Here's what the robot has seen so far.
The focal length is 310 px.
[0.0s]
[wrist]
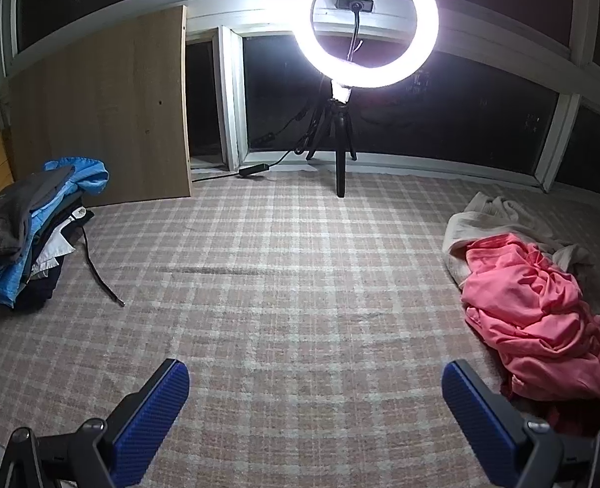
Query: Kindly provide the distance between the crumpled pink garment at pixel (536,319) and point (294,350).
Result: 30.0 centimetres
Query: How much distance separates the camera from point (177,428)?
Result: 25.8 centimetres
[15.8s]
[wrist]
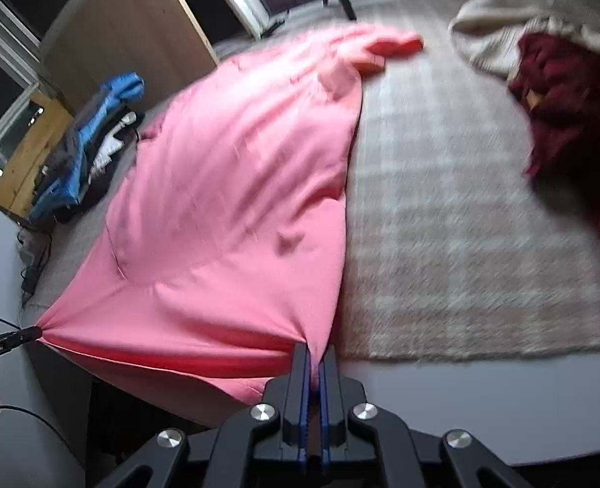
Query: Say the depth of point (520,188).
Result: 17.2 centimetres
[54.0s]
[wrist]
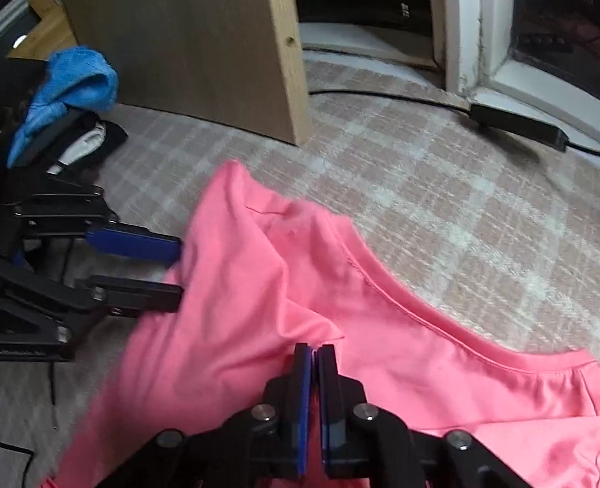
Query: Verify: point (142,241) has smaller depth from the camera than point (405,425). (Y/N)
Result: N
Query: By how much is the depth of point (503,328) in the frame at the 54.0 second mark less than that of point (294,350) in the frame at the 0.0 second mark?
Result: 22.4 centimetres
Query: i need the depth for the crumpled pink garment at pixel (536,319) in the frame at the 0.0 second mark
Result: 28.2 centimetres
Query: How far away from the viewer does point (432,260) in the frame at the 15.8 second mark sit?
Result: 17.9 centimetres
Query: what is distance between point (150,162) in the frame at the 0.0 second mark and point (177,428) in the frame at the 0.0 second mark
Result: 52.0 centimetres
